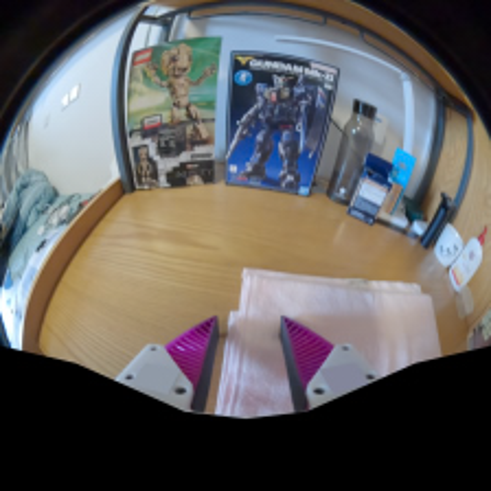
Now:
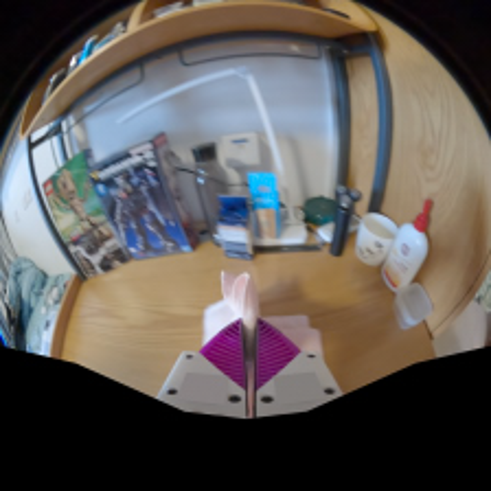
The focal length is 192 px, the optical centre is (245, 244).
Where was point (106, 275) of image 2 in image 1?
[170, 190]
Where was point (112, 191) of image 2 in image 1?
[260, 87]
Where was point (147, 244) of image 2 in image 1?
[260, 168]
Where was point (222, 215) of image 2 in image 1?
[369, 170]
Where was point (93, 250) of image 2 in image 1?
[170, 151]
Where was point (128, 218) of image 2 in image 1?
[259, 125]
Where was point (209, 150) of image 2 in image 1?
[371, 110]
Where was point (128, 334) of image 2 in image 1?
[226, 274]
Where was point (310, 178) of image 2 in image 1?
hidden
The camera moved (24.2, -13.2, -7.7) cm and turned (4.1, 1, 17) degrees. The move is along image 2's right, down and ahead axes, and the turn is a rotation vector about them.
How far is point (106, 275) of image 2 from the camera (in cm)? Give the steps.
Match in image 1: (170, 190)
Lens distortion: too large to triangulate
Depth ≈ 47.5 cm
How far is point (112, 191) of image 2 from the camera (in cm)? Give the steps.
Match in image 1: (260, 87)
Lens distortion: too large to triangulate
Depth ≈ 34.4 cm
